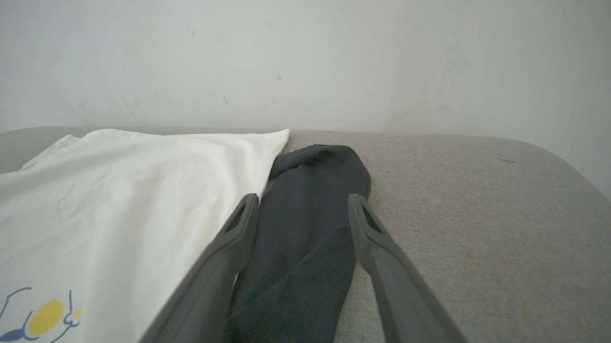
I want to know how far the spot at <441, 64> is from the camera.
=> The camera is 39.2 centimetres from the spot at <441, 64>.
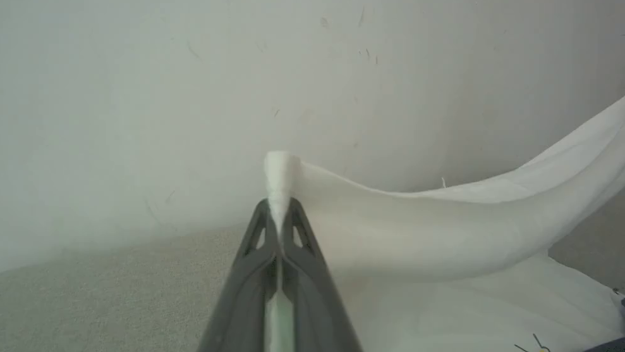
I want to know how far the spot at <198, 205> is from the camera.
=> The camera is 54.5 centimetres from the spot at <198, 205>.
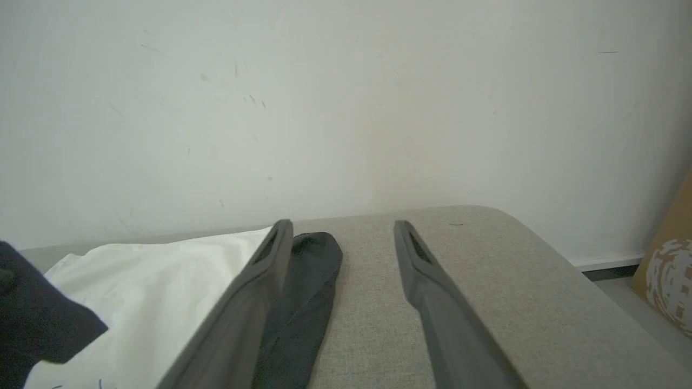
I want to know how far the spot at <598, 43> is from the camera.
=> The camera is 45.9 centimetres from the spot at <598, 43>.
